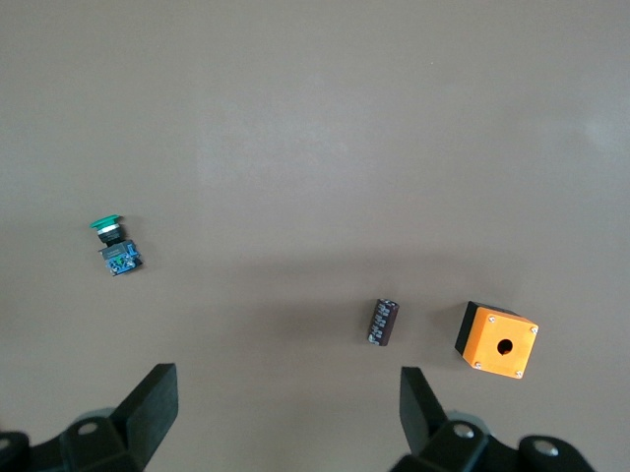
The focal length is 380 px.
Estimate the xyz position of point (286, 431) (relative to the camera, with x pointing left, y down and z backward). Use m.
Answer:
(0.047, 0.296, -0.579)

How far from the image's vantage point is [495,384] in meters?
0.576

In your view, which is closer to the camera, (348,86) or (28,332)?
(348,86)

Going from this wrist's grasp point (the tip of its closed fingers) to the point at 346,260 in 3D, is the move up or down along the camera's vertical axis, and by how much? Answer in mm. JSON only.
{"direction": "up", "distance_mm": 27}

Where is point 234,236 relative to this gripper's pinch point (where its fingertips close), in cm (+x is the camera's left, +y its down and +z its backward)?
(10.7, -6.1, -37.8)

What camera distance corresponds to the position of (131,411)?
0.115 meters

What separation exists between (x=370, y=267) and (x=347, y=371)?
0.161m

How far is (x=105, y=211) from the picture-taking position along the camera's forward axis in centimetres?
53.5

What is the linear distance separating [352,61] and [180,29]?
0.236 meters

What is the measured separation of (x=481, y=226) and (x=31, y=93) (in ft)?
2.142

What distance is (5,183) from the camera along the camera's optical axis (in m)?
0.528

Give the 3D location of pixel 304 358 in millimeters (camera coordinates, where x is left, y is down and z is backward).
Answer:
(19, 180, -566)

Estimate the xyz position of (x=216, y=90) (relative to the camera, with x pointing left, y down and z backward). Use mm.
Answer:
(138, -200, -518)

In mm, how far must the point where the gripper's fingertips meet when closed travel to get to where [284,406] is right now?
457

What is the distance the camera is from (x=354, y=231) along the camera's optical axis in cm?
54.4

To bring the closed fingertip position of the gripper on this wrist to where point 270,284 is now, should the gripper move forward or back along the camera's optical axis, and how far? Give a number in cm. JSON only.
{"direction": "forward", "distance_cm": 38.7}

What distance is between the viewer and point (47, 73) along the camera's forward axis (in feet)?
1.677

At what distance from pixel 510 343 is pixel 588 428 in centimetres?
23.4

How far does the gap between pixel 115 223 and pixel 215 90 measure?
0.228 m

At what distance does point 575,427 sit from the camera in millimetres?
586

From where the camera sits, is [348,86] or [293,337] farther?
[293,337]

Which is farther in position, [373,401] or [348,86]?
[373,401]

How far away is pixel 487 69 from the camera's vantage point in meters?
0.521

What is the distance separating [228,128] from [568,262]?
526mm

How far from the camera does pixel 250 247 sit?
1.785ft
